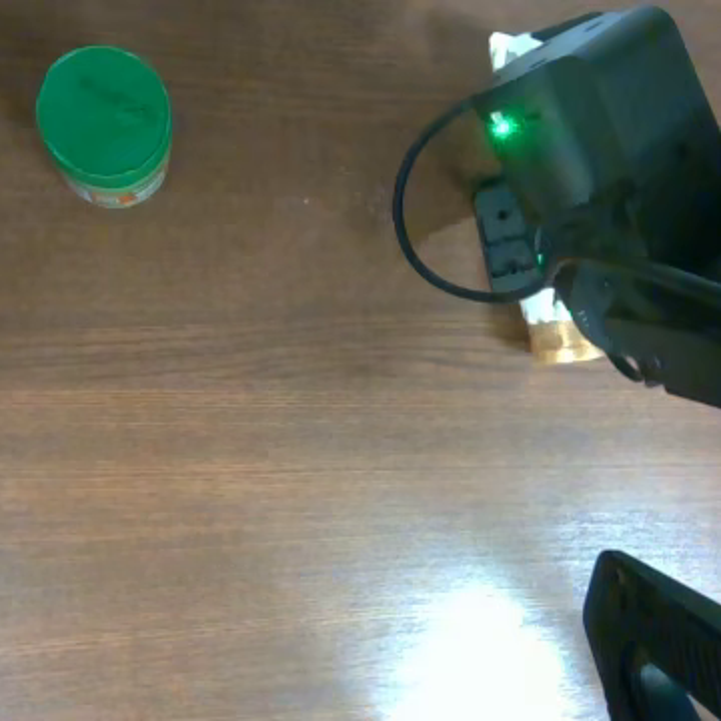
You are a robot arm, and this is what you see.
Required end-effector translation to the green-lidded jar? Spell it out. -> Left by eight centimetres, then up by five centimetres, then forward by twenty-eight centimetres
